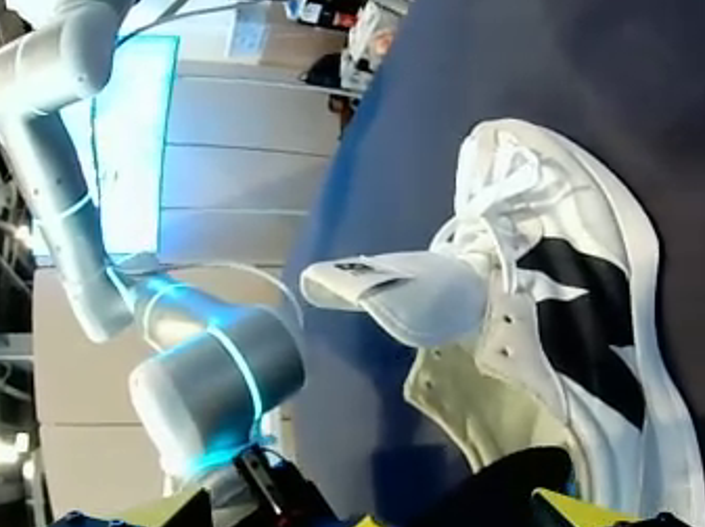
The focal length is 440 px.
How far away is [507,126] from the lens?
0.830 ft

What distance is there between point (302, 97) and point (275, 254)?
1255mm

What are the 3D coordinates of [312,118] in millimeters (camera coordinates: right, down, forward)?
(-275, -1008, 2933)

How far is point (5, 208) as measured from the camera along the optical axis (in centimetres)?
503.3

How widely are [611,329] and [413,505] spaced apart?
13.79 inches

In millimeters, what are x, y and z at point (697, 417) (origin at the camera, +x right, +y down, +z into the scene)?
(170, 69, 159)

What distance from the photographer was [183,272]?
7.178 feet

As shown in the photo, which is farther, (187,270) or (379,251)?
(187,270)

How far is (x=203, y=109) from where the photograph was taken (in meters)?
2.662

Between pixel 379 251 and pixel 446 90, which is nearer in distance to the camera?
pixel 446 90

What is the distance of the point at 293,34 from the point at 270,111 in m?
0.611

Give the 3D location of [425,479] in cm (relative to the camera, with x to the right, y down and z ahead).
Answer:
(7.4, 21.8, 40.6)

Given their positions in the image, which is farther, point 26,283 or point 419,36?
point 26,283

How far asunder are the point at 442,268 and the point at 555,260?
58 millimetres

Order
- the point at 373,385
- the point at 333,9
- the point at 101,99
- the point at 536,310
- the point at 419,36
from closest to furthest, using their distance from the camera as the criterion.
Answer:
the point at 536,310
the point at 419,36
the point at 373,385
the point at 101,99
the point at 333,9

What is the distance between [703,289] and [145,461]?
2.357 metres

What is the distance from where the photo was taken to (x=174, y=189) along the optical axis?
7.945ft

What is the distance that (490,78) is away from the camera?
1.133 ft

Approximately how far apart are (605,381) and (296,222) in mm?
2432

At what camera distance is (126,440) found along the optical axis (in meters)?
1.910

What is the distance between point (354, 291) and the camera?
0.165 metres

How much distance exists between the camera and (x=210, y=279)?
2.234 m

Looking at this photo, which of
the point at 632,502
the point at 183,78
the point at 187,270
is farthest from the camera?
the point at 183,78
